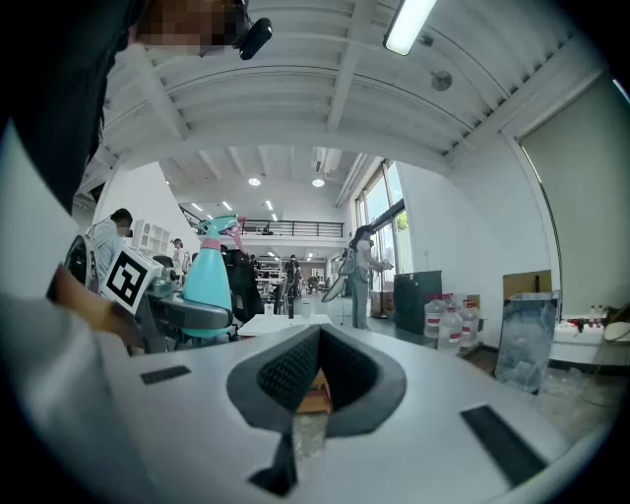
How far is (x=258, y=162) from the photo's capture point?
19.134 feet

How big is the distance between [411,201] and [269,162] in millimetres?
5951

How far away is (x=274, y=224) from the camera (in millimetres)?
6964

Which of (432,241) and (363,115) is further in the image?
(432,241)

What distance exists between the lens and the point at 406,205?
2.997 metres

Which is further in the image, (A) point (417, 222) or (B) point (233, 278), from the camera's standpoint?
(A) point (417, 222)

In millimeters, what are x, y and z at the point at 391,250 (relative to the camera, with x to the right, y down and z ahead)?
(2089, -19, 4160)

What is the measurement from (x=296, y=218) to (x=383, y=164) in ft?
14.528

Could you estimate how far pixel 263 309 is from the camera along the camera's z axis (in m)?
1.618

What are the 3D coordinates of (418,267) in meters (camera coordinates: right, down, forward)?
(1.990, 0.326, 2.695)

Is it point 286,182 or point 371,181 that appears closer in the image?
point 371,181

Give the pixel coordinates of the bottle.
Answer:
(209, 276)

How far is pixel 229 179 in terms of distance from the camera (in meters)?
6.358

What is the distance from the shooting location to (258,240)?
6.572m

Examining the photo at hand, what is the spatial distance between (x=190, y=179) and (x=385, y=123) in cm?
860.0

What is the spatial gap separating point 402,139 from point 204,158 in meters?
7.092

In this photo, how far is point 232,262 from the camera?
4.772 ft

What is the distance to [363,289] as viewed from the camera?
1.955m
